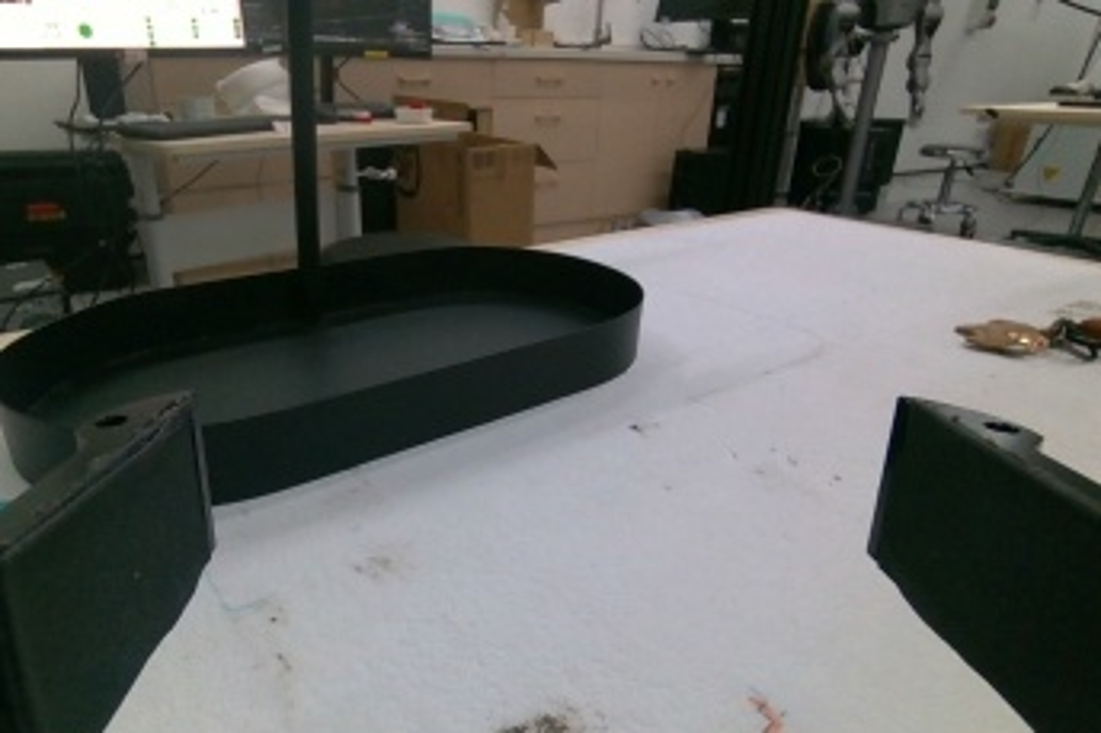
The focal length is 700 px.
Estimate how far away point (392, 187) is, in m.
2.678
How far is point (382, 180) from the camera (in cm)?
253.6
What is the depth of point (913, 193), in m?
3.920
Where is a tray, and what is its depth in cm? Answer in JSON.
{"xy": [321, 369], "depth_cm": 33.0}
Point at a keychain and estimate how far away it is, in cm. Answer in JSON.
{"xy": [1057, 334], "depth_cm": 37.1}
